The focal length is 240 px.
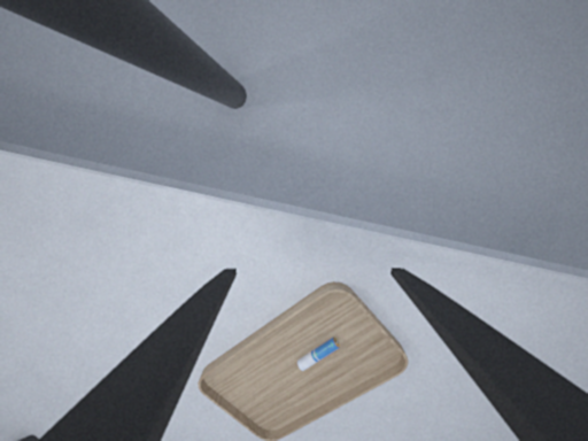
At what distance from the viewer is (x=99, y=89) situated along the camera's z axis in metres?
0.885

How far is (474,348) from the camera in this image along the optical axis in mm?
71

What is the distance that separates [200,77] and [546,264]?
0.607 meters

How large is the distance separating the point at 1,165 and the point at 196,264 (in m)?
0.167

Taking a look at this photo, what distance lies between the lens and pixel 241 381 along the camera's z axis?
0.253 m

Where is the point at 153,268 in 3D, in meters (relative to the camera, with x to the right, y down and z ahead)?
(-0.125, 0.042, 0.216)

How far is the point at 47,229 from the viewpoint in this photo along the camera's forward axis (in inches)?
8.17

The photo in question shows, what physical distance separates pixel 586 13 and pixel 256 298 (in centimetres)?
132.4

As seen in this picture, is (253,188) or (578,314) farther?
(253,188)

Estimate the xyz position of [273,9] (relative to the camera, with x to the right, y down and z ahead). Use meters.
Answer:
(-0.065, -0.686, 0.795)

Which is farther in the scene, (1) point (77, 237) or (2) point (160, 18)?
(2) point (160, 18)

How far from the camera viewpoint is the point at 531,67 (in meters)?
0.824

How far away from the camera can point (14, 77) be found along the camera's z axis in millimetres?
882

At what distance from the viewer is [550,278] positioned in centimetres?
20.8

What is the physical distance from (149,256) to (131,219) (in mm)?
35

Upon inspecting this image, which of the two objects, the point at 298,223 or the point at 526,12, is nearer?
the point at 298,223

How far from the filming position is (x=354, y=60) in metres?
0.833
